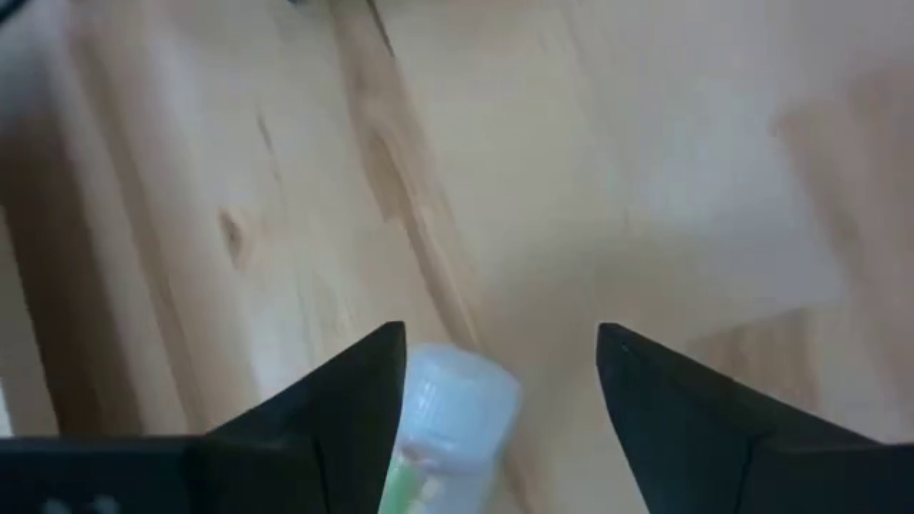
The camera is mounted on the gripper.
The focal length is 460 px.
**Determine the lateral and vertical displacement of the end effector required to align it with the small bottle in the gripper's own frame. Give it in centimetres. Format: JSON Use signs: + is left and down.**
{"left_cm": 1.0, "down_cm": 2.9}

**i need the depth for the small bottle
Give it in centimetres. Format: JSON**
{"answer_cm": 13.9}

